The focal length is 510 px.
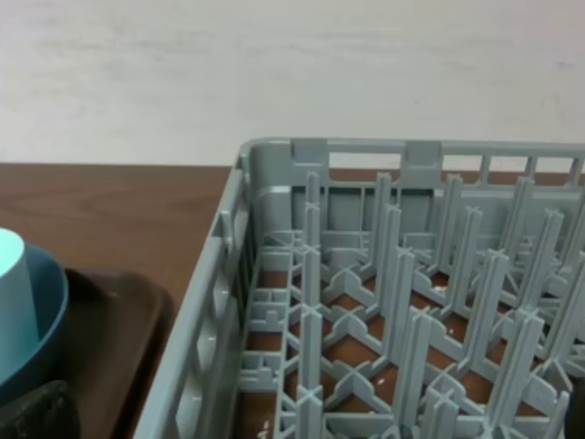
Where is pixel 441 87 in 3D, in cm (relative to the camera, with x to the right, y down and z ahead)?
(16.8, -14.8, 56.4)

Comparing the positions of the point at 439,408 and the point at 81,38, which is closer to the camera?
the point at 439,408

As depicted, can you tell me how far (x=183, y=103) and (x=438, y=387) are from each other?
43.3 cm

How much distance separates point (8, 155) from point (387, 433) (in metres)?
0.57

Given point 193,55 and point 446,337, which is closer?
point 446,337

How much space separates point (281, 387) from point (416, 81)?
1.295ft

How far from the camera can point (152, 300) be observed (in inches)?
15.21

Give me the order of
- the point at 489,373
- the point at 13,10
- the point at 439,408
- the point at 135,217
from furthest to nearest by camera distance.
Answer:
1. the point at 13,10
2. the point at 135,217
3. the point at 489,373
4. the point at 439,408

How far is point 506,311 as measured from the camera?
372 millimetres

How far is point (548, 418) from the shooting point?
0.888 ft

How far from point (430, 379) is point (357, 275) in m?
0.11

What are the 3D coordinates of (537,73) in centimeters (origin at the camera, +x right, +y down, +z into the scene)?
(27.2, -16.1, 55.1)

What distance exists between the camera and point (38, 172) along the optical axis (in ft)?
2.00

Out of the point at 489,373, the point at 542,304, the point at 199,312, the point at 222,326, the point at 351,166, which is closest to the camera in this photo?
the point at 199,312

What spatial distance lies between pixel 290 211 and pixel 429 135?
0.24m

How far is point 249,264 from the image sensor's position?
376 millimetres

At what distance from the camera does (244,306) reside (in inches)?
13.60

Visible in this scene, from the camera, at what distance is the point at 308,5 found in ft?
1.75

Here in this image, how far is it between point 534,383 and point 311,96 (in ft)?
1.29

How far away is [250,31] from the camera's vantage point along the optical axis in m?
0.55

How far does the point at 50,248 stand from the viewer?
0.46 meters

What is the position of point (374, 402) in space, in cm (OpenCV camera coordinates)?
(4.7, 10.5, 28.2)

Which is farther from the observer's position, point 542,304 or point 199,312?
point 542,304
